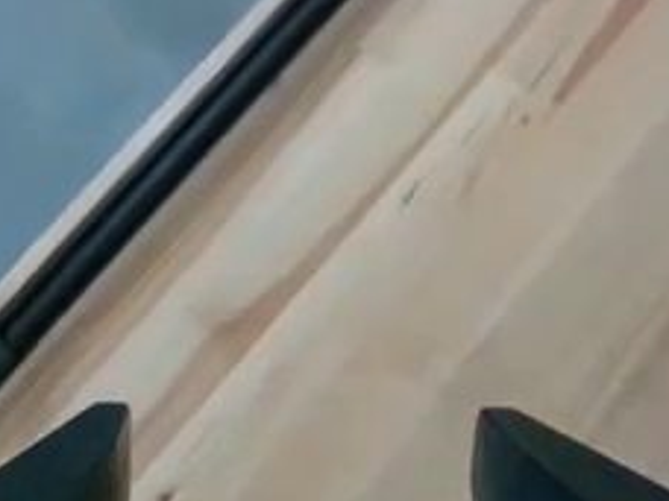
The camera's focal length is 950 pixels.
The spot at [356, 89] lies at roughly 53.8 cm from the camera.
Seen from the camera, the spot at [51, 206] lies further off than the spot at [356, 150] by about 123.2 cm.
Of the spot at [667, 136] and the spot at [535, 484], the more remote from the camera is the spot at [667, 136].
The real-world distance between the spot at [51, 206] and the spot at [535, 484] is approximately 175.6 cm.
